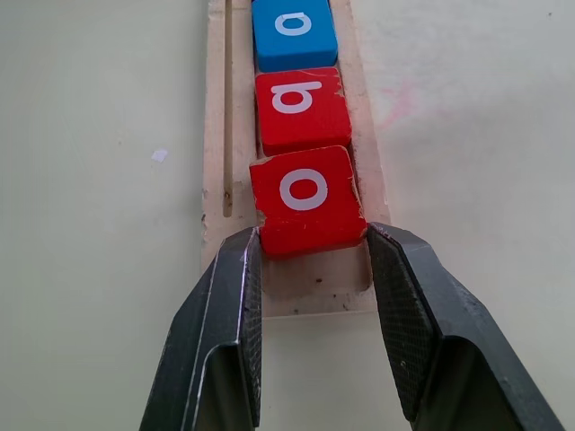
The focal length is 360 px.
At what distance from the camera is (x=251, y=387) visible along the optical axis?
0.065 meters

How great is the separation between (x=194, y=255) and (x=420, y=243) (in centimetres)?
7.4

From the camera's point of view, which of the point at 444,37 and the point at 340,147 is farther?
the point at 444,37

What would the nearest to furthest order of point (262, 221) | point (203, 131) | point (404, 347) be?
point (404, 347)
point (262, 221)
point (203, 131)

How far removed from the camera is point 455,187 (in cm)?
12.4

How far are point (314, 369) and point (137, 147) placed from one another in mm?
104

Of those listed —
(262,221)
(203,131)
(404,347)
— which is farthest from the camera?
(203,131)

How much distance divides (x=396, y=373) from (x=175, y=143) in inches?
4.34

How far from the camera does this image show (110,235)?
12.5cm

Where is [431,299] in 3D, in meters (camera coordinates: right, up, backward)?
(0.027, -0.015, -0.063)

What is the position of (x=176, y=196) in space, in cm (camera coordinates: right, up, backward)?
(-3.9, 0.7, -12.9)

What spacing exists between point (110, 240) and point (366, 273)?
8.9 centimetres

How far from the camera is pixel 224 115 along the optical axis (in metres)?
0.133

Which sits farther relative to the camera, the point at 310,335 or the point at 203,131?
the point at 203,131

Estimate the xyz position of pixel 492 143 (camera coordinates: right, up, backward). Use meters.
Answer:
(0.078, 0.027, -0.131)

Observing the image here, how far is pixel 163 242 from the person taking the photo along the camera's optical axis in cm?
12.3

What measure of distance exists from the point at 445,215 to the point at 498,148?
0.036 meters

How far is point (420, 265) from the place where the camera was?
0.071 metres

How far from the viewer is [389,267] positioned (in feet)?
0.263

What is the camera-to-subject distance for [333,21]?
150mm

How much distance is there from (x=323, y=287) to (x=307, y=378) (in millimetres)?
26

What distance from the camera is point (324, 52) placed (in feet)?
0.450

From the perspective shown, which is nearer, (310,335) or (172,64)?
(310,335)
